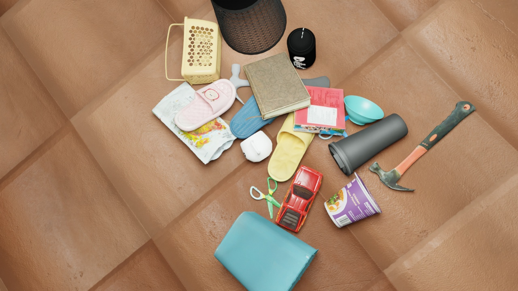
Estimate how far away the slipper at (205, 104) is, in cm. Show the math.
Edges: (174, 122), (235, 88)
Actual size across the view: about 21.0 cm
Size in the image = sqrt((235 - 174)^2 + (122 - 88)^2) = 70 px
Focal length: about 370 px
Distance from the camera = focal length * actual size / size in the image = 370 * 21.0 / 70 = 111.0 cm
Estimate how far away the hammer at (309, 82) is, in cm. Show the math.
Edges: (231, 72), (329, 86)
Actual size across the view: about 30.7 cm
Size in the image = sqrt((329 - 231)^2 + (86 - 72)^2) = 99 px
Distance from the camera = focal length * actual size / size in the image = 370 * 30.7 / 99 = 114.7 cm
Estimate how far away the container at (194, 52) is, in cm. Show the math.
Edges: (191, 18), (191, 85)
Actual size across the view: about 20.9 cm
Size in the image = 85 - 18 = 67 px
Distance from the camera = focal length * actual size / size in the image = 370 * 20.9 / 67 = 115.4 cm
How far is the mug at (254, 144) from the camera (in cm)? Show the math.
Edges: (244, 156), (270, 139)
Actual size across the view: about 9.1 cm
Size in the image = sqrt((270 - 244)^2 + (156 - 139)^2) = 31 px
Distance from the camera = focal length * actual size / size in the image = 370 * 9.1 / 31 = 108.6 cm
